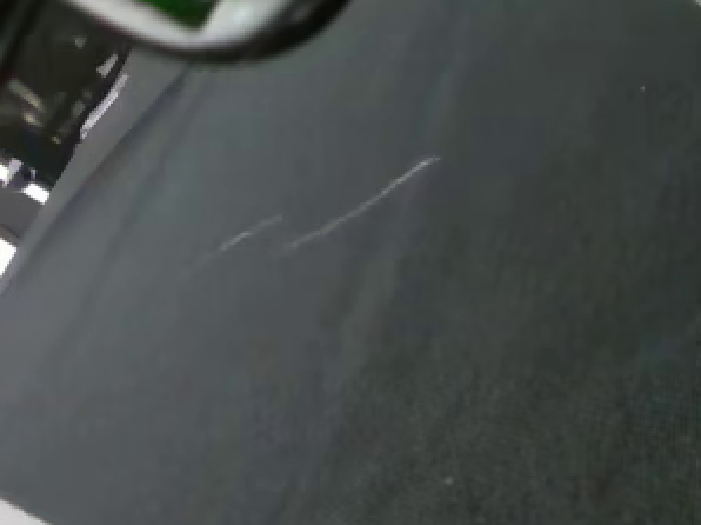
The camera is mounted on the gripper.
woven black cloth position in the image - x=657, y=476
the spot at x=144, y=246 depth (from camera) - 0.45 metres.
